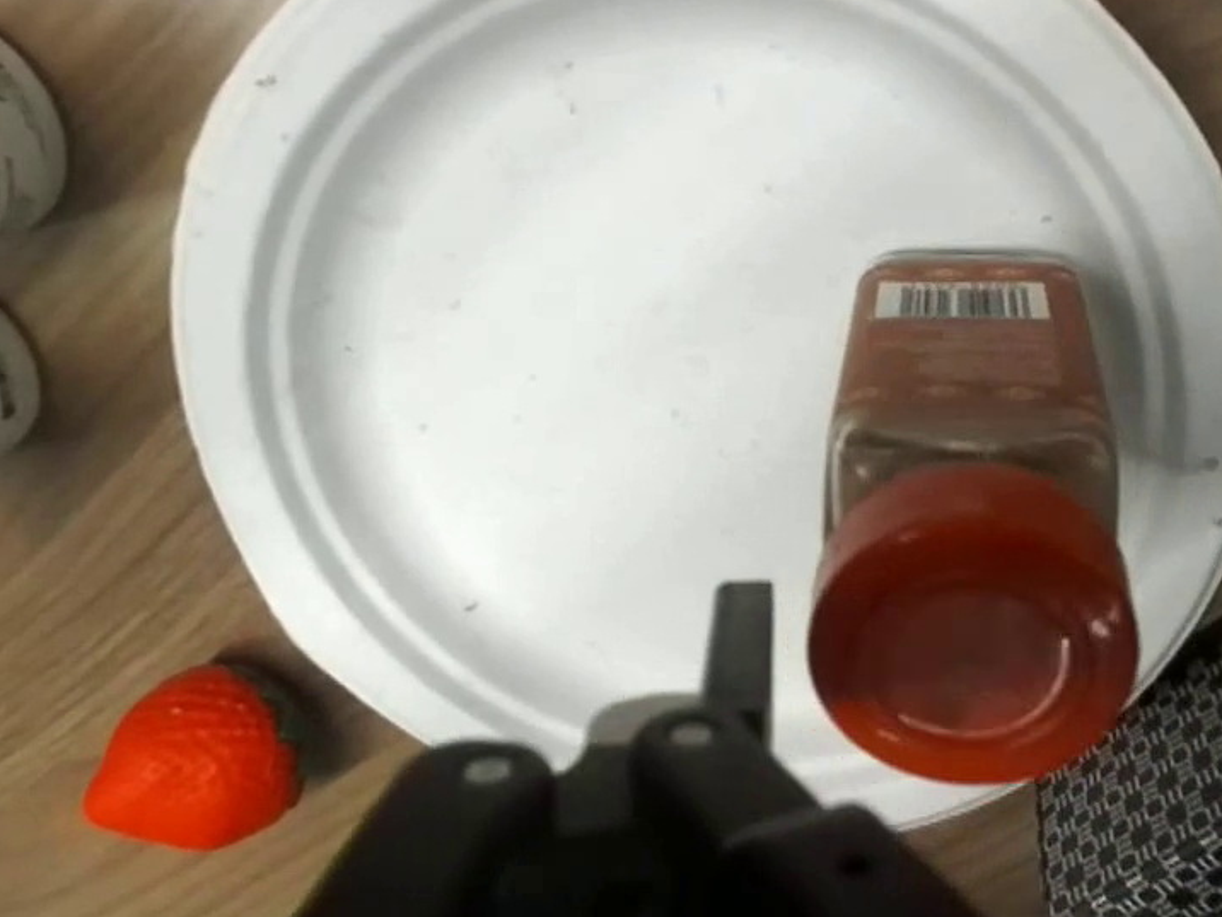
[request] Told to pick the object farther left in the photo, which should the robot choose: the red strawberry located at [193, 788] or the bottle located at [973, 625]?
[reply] The red strawberry
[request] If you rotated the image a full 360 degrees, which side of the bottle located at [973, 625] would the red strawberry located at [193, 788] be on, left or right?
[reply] Left
